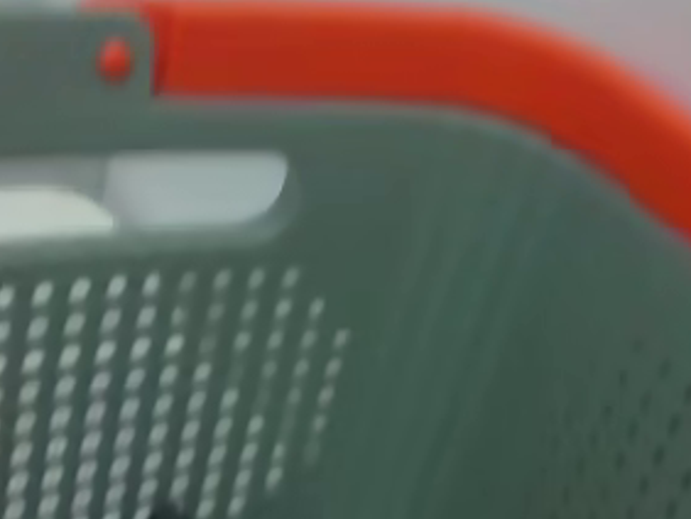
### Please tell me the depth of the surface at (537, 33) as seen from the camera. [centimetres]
Around 41.5 cm

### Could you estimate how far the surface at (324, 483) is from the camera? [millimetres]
Around 475 mm

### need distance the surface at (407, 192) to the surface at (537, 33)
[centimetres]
Around 5.6 cm

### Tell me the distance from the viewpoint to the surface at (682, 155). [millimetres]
Around 385 mm

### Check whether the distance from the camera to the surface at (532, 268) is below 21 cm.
No

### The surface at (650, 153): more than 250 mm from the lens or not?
Yes

